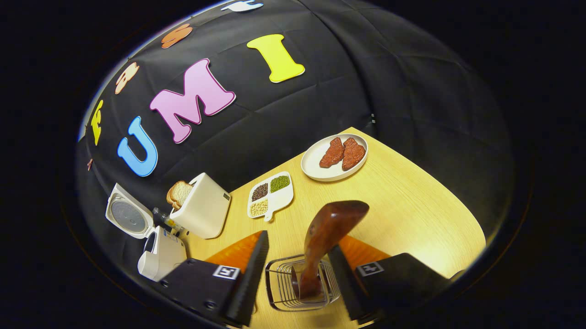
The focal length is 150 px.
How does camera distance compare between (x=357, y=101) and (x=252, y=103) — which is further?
(x=357, y=101)

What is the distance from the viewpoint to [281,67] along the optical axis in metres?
0.475

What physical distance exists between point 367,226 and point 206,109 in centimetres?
68.6

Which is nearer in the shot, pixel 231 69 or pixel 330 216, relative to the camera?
pixel 330 216

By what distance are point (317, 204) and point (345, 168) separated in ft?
0.397

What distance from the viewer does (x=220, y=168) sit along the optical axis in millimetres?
623

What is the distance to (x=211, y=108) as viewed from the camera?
1.600 ft

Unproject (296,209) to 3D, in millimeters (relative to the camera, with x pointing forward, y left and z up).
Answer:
(346, -4, -114)

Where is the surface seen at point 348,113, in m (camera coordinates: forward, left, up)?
(0.650, -0.268, 0.311)

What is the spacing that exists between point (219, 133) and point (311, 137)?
1.346ft

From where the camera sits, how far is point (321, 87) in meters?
0.559

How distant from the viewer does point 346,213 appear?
6.7 cm

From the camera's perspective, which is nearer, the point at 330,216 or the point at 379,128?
the point at 330,216

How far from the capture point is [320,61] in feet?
1.601

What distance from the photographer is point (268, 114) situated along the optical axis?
568mm

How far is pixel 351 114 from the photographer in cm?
65.9

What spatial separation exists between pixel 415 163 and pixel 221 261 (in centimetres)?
89.2
